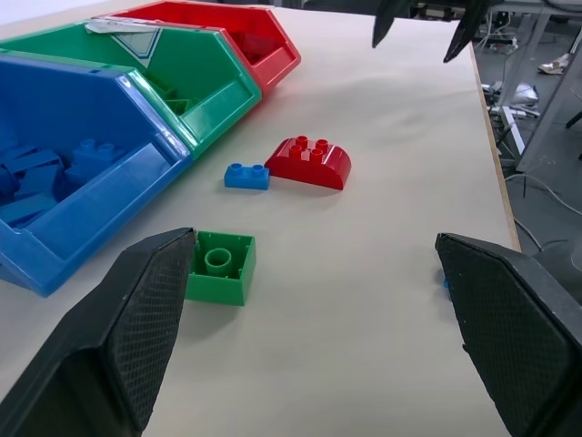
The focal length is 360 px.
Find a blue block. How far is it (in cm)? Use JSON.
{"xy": [239, 177], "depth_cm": 25.4}
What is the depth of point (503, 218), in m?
0.229
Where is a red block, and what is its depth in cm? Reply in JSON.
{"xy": [316, 163], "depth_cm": 25.2}
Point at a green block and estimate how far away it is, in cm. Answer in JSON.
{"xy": [225, 257], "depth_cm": 18.1}
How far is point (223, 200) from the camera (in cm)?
24.5
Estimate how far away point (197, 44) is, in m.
0.313
